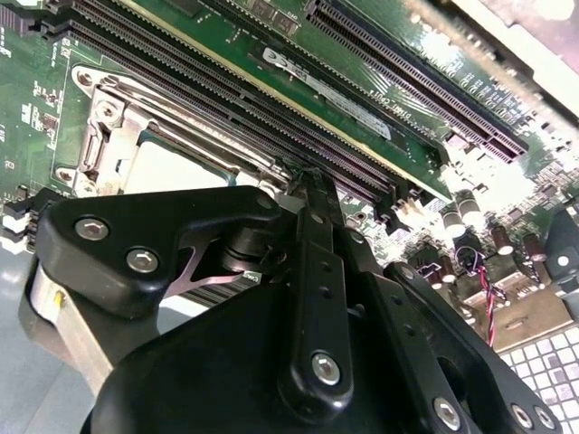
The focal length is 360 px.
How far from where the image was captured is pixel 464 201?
0.505 ft

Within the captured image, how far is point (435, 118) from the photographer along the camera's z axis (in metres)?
0.131

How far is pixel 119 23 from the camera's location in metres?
0.116

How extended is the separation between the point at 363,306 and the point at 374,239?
85 mm

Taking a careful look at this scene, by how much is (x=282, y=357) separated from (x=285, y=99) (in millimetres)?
66

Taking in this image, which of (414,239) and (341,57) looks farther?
(414,239)

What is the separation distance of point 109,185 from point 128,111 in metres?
0.043

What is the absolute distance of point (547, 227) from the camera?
16.0 centimetres

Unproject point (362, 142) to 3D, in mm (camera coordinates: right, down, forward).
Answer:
(22, -21, 105)

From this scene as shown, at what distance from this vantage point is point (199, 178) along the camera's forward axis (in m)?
0.152

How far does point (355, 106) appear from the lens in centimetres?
11.8

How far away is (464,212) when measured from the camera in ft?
0.496

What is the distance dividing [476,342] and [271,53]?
10.0 cm

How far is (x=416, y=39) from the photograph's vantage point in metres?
0.112

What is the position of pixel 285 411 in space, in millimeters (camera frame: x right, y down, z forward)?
(-1, 34, 61)

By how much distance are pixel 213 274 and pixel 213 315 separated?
0.115 feet

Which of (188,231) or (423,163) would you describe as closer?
(188,231)

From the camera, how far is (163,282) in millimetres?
71

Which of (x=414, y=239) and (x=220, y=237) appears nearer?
(x=220, y=237)

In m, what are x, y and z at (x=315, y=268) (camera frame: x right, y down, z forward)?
(0.007, 0.014, 0.090)

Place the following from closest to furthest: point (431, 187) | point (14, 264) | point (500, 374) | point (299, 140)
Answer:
point (500, 374) < point (431, 187) < point (299, 140) < point (14, 264)

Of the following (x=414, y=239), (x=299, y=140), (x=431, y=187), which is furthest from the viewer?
(x=414, y=239)

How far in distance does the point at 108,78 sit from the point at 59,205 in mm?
77
